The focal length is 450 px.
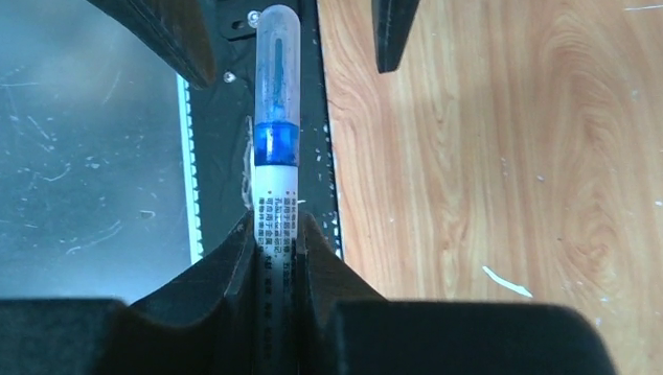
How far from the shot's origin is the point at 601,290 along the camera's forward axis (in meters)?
0.297

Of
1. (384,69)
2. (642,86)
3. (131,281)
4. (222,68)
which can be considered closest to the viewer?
(384,69)

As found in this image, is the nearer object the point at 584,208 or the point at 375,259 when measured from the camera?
the point at 584,208

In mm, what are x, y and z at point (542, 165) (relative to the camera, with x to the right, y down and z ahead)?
(138, -15, 306)

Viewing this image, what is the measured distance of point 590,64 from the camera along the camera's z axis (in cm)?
29.7

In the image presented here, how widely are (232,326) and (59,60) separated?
1.454ft

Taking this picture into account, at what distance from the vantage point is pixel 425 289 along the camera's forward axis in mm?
326

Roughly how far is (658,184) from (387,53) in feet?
0.815

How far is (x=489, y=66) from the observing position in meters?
0.314

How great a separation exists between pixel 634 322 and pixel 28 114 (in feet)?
1.734

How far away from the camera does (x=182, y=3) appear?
121 mm

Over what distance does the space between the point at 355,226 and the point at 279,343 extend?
0.235m

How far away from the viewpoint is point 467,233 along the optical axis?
1.045 ft

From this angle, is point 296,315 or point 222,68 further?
point 222,68

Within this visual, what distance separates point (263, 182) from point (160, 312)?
49mm

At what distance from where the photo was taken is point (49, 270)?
0.415 metres

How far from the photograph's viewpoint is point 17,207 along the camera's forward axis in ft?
1.401

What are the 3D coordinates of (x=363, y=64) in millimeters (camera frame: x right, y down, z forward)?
(24, -93, 337)

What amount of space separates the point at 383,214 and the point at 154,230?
0.652 ft

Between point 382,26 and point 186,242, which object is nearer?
point 382,26

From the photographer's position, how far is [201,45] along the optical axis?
0.134 meters

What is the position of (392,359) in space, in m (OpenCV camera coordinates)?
(0.004, 0.012, 0.032)

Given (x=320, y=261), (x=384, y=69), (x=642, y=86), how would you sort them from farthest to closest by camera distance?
(x=642, y=86) → (x=384, y=69) → (x=320, y=261)
